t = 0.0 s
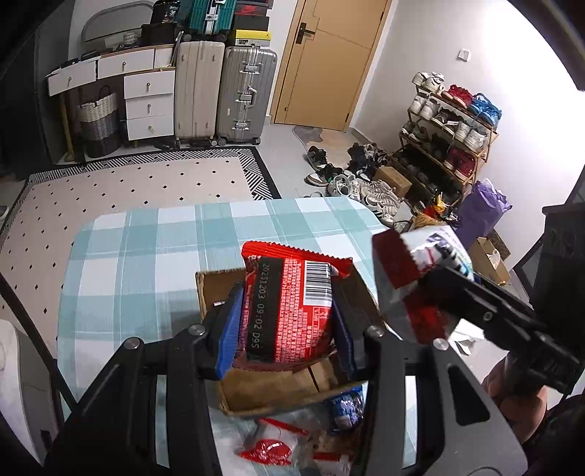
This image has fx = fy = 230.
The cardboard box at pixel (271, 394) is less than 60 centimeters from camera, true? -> Yes.
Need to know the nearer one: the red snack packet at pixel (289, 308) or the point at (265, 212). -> The red snack packet at pixel (289, 308).
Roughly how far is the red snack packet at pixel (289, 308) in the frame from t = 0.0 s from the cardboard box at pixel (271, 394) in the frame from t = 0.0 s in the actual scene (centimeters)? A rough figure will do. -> 28 centimeters.
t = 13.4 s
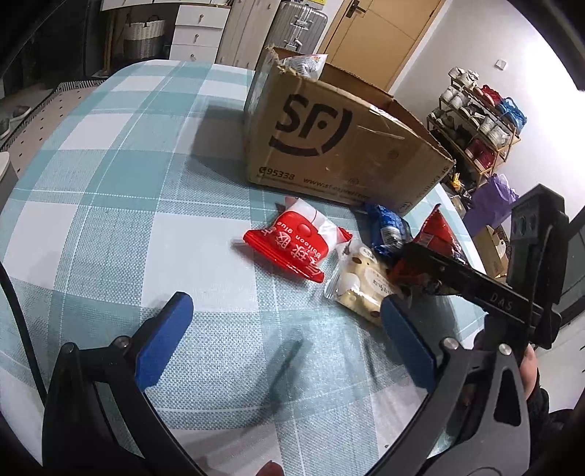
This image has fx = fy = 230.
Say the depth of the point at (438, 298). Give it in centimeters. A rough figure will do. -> 25 centimeters.
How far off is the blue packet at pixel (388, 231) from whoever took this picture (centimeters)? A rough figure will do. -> 23 centimeters.
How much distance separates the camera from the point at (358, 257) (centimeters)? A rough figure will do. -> 20 centimeters.
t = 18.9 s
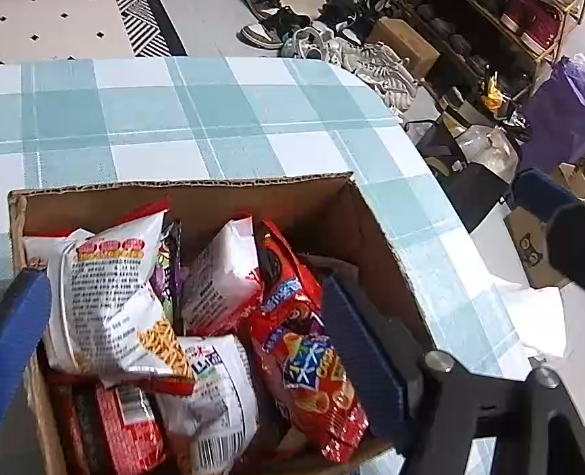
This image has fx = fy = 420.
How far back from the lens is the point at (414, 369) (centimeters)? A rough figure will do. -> 10 centimeters.
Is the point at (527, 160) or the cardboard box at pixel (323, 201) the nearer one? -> The cardboard box at pixel (323, 201).
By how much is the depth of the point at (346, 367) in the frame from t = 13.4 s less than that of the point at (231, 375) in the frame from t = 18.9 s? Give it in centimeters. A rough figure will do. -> 8 centimeters.
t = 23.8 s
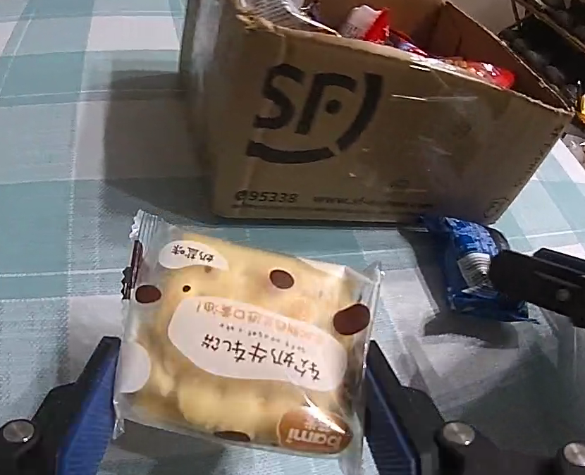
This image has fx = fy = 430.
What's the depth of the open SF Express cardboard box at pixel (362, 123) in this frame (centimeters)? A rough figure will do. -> 21 centimeters.
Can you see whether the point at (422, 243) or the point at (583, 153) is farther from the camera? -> The point at (583, 153).
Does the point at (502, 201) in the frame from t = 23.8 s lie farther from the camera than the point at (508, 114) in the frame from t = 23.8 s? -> Yes.
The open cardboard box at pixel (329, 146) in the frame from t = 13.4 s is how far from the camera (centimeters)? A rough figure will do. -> 19 centimeters.
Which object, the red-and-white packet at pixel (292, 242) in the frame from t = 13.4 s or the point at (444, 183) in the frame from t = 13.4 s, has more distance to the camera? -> The point at (444, 183) in the frame from t = 13.4 s.
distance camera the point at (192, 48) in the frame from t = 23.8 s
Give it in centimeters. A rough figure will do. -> 29 centimeters.
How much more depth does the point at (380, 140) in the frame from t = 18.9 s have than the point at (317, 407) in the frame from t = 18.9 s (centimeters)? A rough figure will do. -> 33 centimeters.
